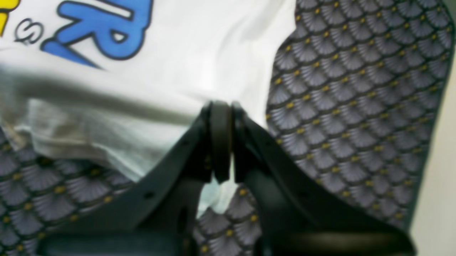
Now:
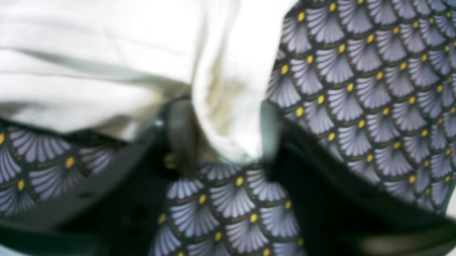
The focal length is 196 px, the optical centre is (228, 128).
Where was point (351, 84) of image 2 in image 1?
[325, 87]
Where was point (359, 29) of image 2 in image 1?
[325, 52]
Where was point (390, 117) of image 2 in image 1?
[358, 107]
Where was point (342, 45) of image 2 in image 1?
[315, 63]
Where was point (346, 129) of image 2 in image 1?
[327, 116]
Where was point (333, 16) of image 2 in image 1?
[307, 46]
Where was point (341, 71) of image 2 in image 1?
[317, 79]
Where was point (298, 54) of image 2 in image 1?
[287, 70]
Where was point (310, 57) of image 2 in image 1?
[295, 71]
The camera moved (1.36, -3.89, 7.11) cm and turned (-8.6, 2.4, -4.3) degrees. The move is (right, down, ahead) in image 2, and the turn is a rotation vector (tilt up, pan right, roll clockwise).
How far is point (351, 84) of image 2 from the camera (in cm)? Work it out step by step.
Same point in image 1: (325, 87)
Lens distortion: small
Without the rotation = (325, 87) rotated by (8.6, -2.4, 4.3) degrees = (323, 64)
Shift in x = 323 − 351 = -28 px
Pixels from centre = 323 − 228 = 95 px
Depth = (focal length × move right − pixels from centre × move ahead) ÷ shift = (196 × 1.36 − 95 × 7.11) ÷ (-28) = (266.56 − 675.45) ÷ (-28) = -408.89 ÷ (-28) = 14.6 cm
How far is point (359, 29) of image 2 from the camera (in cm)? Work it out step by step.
Same point in image 1: (325, 52)
Lens distortion: small
Without the rotation = (325, 52) rotated by (8.6, -2.4, 4.3) degrees = (328, 26)
Shift in x = 328 − 359 = -31 px
Pixels from centre = 328 − 228 = 100 px
Depth = (focal length × move right − pixels from centre × move ahead) ÷ shift = (196 × 1.36 − 100 × 7.11) ÷ (-31) = (266.56 − 711) ÷ (-31) = -444.44 ÷ (-31) = 14.3 cm
